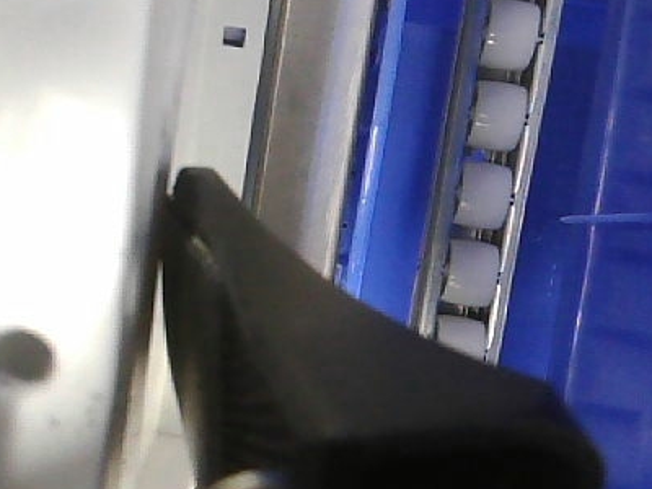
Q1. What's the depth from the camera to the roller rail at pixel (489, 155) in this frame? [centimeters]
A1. 36.2 cm

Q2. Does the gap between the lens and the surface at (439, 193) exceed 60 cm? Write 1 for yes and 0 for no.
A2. 0

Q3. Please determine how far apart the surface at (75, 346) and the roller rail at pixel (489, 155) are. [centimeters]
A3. 29.5 cm

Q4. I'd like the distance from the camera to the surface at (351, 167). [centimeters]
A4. 28.3 cm

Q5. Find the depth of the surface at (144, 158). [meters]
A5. 0.095 m

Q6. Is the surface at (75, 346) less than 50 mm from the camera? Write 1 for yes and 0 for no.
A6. 0

